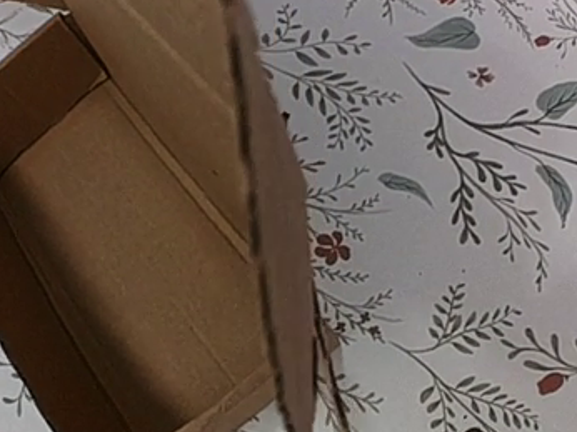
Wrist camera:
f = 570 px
What's the depth of the spot at [29, 331] in this frame? 21.1 cm
Check whether the distance from the camera to the spot at [496, 422] is below 40 cm. yes
Need to know if the spot at [42, 162] is further from the camera than the spot at [155, 349]. yes
At what distance from the camera does the spot at [7, 62] appear? 23.0 cm
distance the spot at [486, 27] and the spot at [42, 162] 22.8 cm
